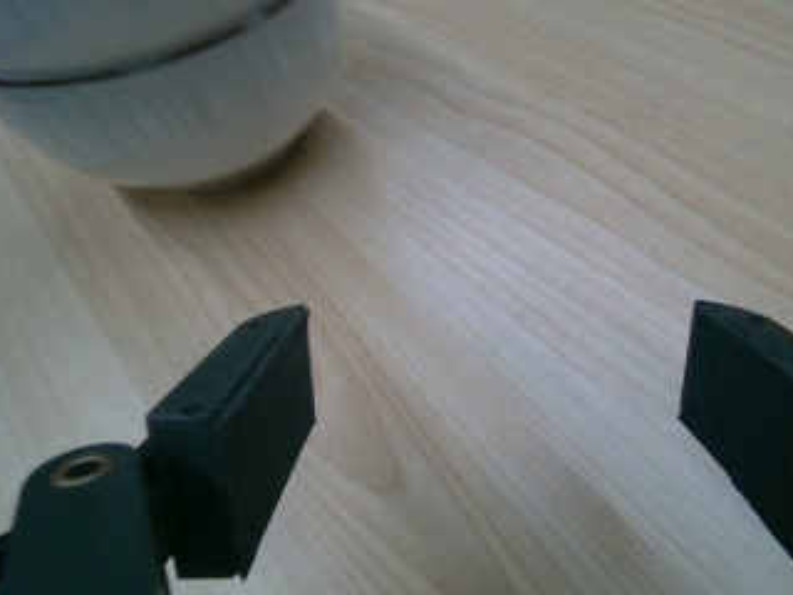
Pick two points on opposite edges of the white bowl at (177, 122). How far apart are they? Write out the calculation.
True size ~ 8.8 cm
Edges: (23, 138), (334, 75)
Apparent size = sqrt((334 - 23)**2 + (138 - 75)**2) = 317 px
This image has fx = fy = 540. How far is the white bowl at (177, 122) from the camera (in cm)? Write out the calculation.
Distance from the camera = focal length * true size / apparent size = 540 * 8.8 / 317 = 15.0 cm
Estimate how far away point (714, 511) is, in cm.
12.2
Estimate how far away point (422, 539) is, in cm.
12.3
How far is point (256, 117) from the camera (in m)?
0.15
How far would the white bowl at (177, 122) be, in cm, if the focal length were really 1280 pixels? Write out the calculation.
Distance from the camera = focal length * true size / apparent size = 1280 * 8.8 / 317 = 35.5 cm
